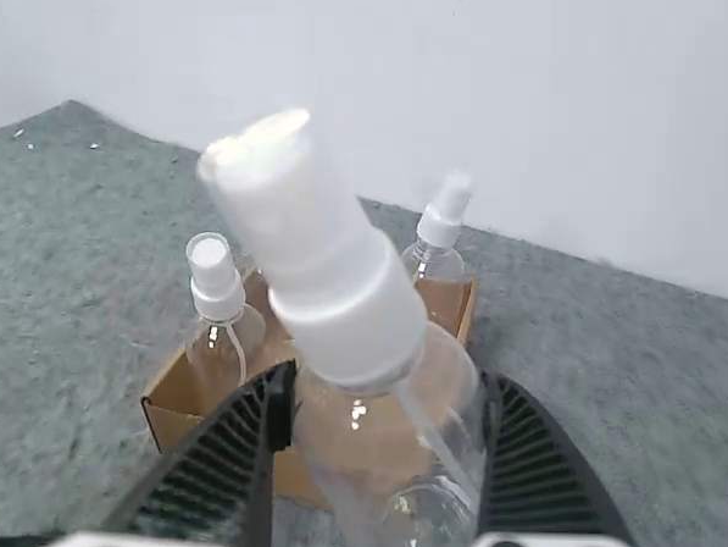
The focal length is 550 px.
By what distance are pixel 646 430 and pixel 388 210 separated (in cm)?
29.2

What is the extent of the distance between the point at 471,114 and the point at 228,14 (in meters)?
0.246

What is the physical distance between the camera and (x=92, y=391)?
0.355 meters

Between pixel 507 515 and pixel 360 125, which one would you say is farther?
pixel 360 125

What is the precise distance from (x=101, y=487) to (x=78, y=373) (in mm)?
92

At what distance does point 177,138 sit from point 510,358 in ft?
1.485

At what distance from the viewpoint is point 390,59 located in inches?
17.97

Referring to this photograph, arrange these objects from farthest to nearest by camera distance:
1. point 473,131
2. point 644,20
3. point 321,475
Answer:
point 473,131 → point 644,20 → point 321,475

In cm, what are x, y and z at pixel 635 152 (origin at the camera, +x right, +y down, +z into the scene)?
(20.3, -9.1, 40.5)

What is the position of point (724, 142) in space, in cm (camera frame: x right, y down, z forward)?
(25.1, -9.1, 37.3)

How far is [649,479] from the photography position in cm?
30.7

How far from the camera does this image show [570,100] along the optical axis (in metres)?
0.407

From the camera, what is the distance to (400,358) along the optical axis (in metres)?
0.104

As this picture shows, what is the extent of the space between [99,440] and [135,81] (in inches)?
16.85

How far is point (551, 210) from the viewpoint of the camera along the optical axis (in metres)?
0.463

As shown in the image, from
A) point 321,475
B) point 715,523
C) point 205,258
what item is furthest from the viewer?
point 715,523

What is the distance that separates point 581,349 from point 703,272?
5.40 inches

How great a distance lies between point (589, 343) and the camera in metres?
0.390

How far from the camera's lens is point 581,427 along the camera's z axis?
33.4cm

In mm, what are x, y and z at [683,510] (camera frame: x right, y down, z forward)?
(174, 129, 293)

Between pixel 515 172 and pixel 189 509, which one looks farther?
pixel 515 172

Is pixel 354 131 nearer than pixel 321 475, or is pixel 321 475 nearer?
pixel 321 475

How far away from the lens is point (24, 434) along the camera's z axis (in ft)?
1.085
